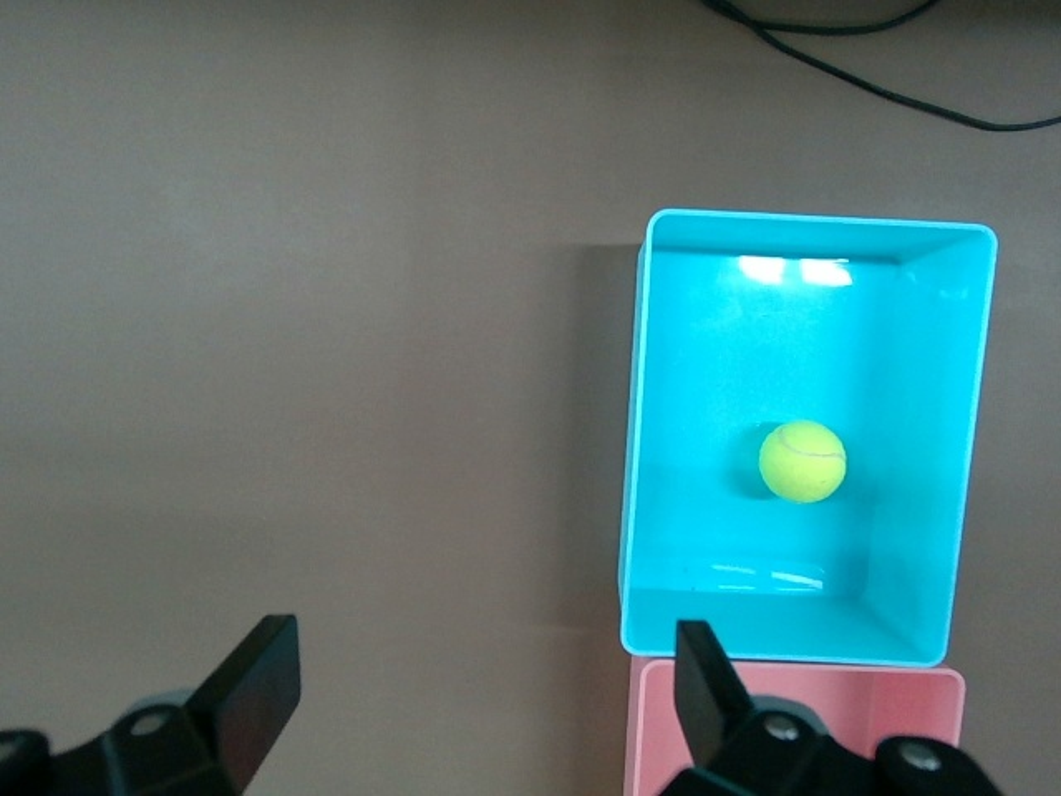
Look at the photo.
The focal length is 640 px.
(1) Which way should the wrist camera pan, right or left, to push the yellow-green tennis ball out of the image soonest?
Solution: Left
(2) Viewed in portrait after a clockwise quarter-turn, does the pink bin at (896,700) lie toward the top or bottom?
Solution: Bottom
(3) Would someone who claims the pink bin at (896,700) lies left of the image centre be mistaken?
Solution: Yes
